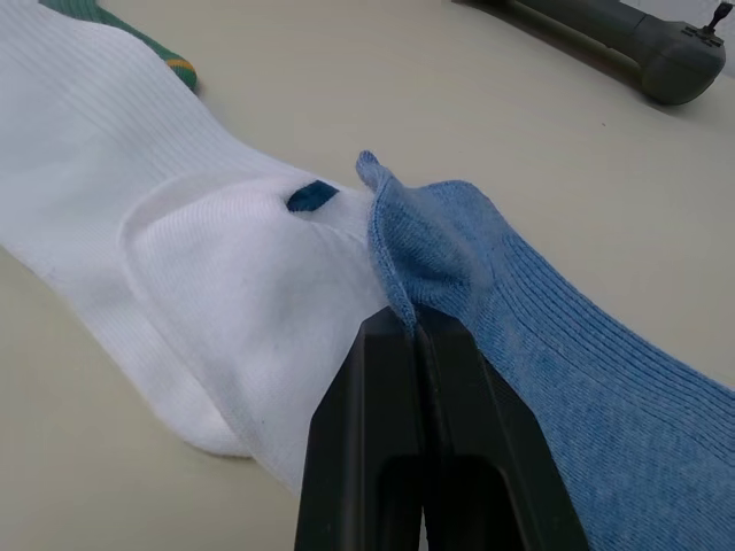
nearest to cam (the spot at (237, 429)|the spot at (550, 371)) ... the spot at (237, 429)
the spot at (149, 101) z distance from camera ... 14 cm
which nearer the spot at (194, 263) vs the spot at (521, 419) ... the spot at (521, 419)
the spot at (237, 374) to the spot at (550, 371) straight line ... 8 cm
